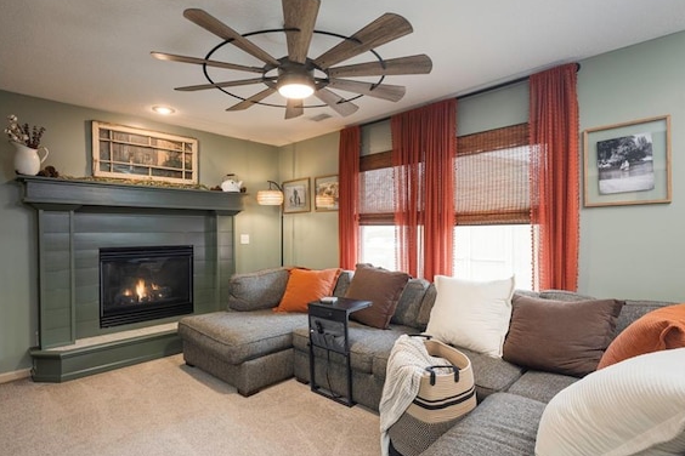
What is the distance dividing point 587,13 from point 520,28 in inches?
13.1

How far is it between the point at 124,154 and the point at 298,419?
3.12 m

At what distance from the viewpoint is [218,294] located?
4.35 meters

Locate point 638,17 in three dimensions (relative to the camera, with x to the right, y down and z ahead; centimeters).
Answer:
(171, -122, 219)

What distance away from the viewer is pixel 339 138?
14.2 feet

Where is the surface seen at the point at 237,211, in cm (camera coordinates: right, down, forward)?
(-133, -20, 443)

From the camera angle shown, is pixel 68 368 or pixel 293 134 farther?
pixel 293 134

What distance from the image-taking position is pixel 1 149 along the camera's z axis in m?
2.97

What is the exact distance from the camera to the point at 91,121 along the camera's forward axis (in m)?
3.45

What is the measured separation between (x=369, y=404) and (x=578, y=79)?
281 cm

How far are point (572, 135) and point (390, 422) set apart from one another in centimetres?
236

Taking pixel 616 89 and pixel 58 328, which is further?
pixel 58 328

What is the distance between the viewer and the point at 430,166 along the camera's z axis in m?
3.46

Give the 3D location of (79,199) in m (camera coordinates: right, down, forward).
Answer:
(-2.44, -0.26, 3.19)

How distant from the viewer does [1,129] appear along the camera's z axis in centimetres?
299

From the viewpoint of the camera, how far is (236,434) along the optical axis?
87.1 inches

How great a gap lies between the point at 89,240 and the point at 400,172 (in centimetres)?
321

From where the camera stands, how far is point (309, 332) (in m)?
2.90

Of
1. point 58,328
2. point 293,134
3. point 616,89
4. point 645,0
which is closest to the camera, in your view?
point 645,0

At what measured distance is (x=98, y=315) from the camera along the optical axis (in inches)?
138

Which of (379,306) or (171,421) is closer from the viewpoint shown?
(171,421)

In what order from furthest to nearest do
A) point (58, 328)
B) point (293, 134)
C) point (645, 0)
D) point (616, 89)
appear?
point (293, 134)
point (58, 328)
point (616, 89)
point (645, 0)

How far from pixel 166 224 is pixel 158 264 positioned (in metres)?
0.47
